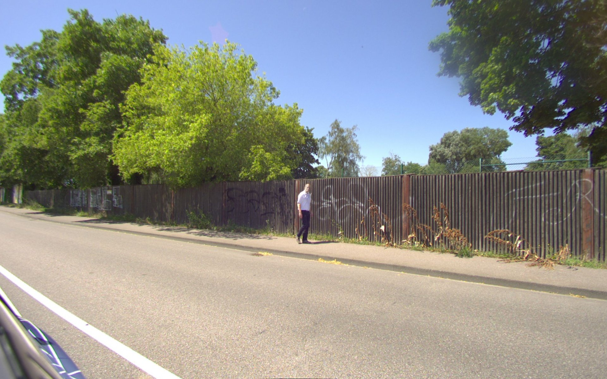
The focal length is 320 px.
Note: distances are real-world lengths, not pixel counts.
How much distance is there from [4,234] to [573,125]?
2449 cm

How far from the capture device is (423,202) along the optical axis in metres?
8.90

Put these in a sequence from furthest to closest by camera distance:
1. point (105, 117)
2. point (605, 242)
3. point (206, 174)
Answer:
point (105, 117), point (206, 174), point (605, 242)

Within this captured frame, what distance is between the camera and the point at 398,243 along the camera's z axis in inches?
366

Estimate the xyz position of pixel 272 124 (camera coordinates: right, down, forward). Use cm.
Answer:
(-112, -259, 1324)

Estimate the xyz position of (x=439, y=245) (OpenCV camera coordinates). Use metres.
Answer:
(3.86, 1.52, 8.64)

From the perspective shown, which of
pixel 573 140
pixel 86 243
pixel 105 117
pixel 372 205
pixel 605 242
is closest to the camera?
pixel 605 242

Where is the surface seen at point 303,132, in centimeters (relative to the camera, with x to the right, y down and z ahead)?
(22, -267, 1557)

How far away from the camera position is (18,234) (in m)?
13.4

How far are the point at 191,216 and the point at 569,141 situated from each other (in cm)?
9841

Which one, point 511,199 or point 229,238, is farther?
point 229,238

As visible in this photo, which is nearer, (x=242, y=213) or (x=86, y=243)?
(x=86, y=243)

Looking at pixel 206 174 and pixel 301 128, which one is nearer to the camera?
pixel 206 174

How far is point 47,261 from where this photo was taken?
758 centimetres

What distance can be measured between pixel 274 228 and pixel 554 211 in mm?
8478

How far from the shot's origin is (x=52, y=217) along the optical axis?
22.5 m

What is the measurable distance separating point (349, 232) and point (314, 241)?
4.01 feet

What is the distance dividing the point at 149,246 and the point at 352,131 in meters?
73.0

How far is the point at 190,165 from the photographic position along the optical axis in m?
12.5

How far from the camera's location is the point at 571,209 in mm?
7114

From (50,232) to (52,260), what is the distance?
27.6 feet

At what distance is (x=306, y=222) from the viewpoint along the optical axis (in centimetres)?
981

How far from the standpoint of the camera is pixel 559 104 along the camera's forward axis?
1300 centimetres
